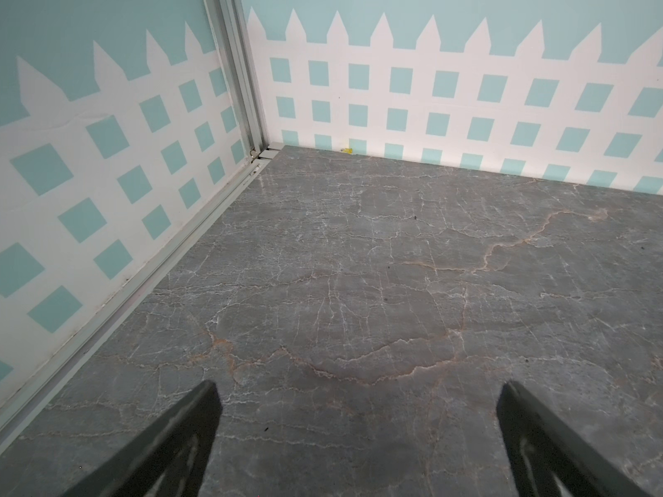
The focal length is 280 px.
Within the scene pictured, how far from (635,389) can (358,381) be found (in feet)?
0.625

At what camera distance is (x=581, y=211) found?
300mm

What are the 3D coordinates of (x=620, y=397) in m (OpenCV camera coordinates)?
(0.196, 0.095, 0.172)

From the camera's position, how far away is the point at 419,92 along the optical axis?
37.4 cm

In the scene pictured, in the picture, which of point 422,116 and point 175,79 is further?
point 422,116

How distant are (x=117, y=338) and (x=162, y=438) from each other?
0.203 meters

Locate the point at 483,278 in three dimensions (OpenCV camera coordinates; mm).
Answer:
(142, 26, 246)

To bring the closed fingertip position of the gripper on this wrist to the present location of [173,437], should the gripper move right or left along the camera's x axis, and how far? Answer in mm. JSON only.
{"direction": "left", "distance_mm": 48}

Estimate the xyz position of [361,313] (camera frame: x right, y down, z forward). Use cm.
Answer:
(2.6, 5.0, 23.2)

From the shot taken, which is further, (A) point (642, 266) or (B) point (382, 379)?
(A) point (642, 266)

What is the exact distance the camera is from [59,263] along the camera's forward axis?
271mm

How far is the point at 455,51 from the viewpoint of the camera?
332mm

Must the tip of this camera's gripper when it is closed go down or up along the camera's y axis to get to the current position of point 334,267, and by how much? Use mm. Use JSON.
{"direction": "up", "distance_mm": 31}

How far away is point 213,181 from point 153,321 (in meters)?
0.243

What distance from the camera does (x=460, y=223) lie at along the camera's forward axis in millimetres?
299

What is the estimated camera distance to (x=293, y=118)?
0.460m

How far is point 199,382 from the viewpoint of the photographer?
205mm

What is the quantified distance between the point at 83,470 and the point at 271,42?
45.5 centimetres

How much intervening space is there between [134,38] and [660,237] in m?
0.582

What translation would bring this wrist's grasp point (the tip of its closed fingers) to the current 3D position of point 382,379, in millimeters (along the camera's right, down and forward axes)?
(28, 38, 100)

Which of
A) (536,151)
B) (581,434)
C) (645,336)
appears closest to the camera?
(581,434)

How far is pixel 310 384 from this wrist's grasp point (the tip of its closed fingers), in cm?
11.1

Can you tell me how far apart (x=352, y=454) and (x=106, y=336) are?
207 millimetres

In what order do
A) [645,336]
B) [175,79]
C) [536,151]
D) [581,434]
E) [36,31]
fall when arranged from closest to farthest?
[581,434] < [645,336] < [36,31] < [175,79] < [536,151]

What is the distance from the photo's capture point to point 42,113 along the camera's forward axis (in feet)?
0.790

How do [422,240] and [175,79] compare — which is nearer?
[422,240]

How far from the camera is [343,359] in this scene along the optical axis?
0.207m
